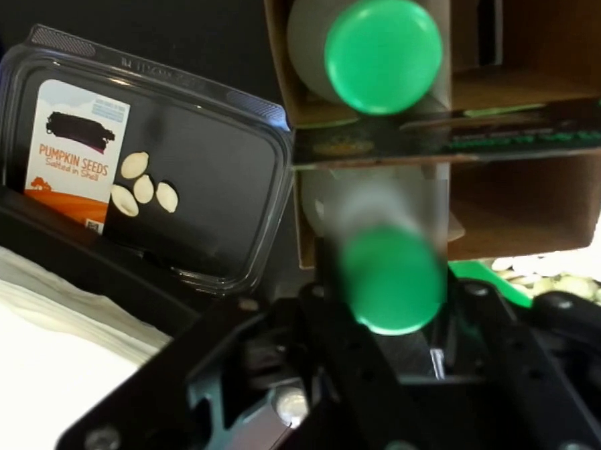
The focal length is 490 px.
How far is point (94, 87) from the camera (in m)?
0.276
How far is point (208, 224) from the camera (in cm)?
30.5
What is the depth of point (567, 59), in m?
0.193
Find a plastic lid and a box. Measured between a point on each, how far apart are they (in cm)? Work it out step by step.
Plastic lid: pixel (384, 42), depth ≈ 11.5 cm
Box: pixel (539, 216), depth ≈ 19.6 cm
Difference across the image ≈ 8.8 cm
Depth difference = 19.6 - 11.5 = 8.1 cm
Total distance = √(difference across the image² + depth difference²) = √(8.8² + 8.1²) = 12.0 cm
